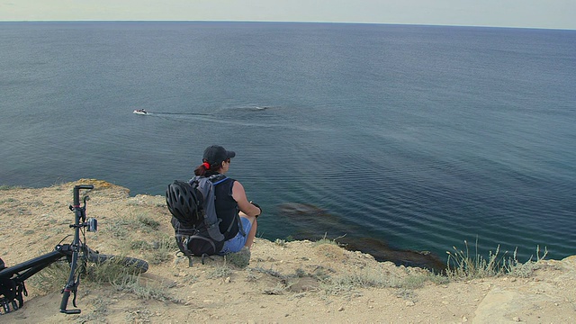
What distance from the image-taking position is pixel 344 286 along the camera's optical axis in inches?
228

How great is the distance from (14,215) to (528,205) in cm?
1770

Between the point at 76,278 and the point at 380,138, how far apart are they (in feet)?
79.9

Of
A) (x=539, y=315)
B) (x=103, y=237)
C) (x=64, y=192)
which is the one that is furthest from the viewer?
(x=64, y=192)

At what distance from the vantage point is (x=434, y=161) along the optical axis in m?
23.4

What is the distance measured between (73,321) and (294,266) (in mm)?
4542

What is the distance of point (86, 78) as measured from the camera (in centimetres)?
4756

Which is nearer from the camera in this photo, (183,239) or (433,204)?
(183,239)

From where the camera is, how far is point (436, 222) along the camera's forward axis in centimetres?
1636

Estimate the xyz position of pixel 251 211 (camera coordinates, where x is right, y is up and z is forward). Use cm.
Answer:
(-50, -68, 610)

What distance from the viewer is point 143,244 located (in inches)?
289

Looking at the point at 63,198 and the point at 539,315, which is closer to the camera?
the point at 539,315

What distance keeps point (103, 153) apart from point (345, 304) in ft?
71.4

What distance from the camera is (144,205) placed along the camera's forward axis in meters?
10.8

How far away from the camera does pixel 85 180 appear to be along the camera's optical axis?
1484 cm

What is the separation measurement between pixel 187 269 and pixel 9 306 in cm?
222

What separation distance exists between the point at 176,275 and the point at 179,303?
99 centimetres

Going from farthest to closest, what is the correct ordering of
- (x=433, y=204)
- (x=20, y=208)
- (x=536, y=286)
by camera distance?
(x=433, y=204) → (x=20, y=208) → (x=536, y=286)

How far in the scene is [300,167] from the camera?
874 inches

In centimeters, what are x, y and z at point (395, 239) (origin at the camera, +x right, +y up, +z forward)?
(361, -261, 1504)

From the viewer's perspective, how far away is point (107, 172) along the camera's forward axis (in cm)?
2130

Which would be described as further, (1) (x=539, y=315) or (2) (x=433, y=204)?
(2) (x=433, y=204)

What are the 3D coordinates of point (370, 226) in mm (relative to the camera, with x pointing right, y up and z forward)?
(2953, -2307, 16062)
